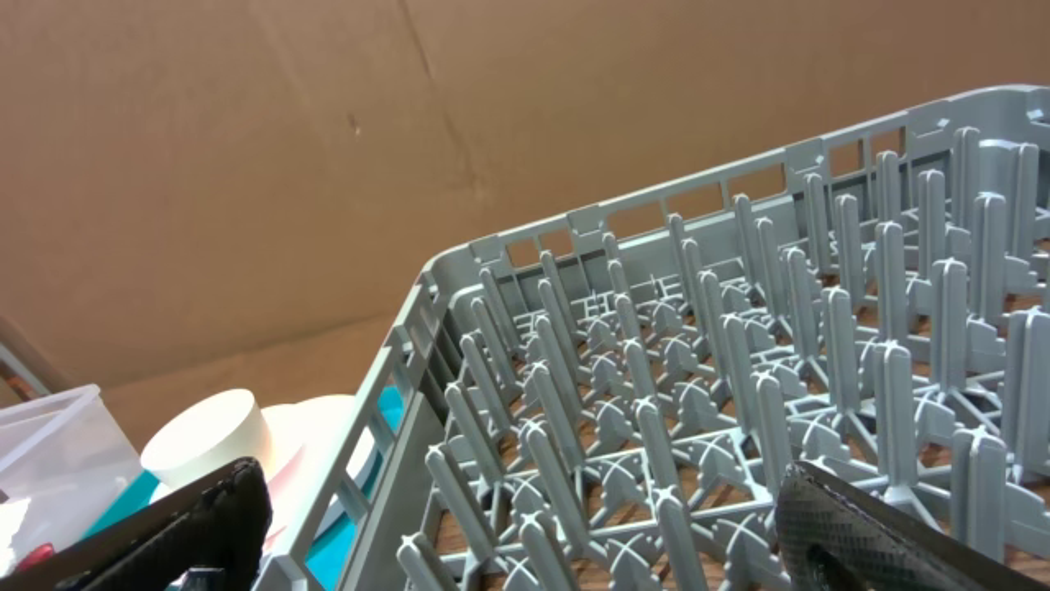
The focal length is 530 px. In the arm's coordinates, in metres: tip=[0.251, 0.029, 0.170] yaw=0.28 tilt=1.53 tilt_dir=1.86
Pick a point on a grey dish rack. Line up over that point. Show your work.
Grey dish rack: pixel (778, 347)
Where the gripper would land: below the picture
Gap right in the picture ≈ 0.125 m
Gap up in the picture ≈ 0.236 m
Picture right, in the arm's axes = (cos(yaw), sin(yaw)) = (cos(0.28), sin(0.28)) = (0.961, 0.276)
Picture up, in the arm's axes = (-sin(yaw), cos(yaw)) = (-0.276, 0.961)
Move = gap right * picture right + gap up * picture up = 0.125 * (0.961, 0.276) + 0.236 * (-0.276, 0.961) = (0.055, 0.261) m
Goal = tip + move = (0.251, 0.029) + (0.055, 0.261) = (0.306, 0.290) m
Distance to move = sqrt(0.055^2 + 0.261^2) = 0.267 m
Lined up to begin with (within 0.02 m)? 0.267 >= 0.02, so no
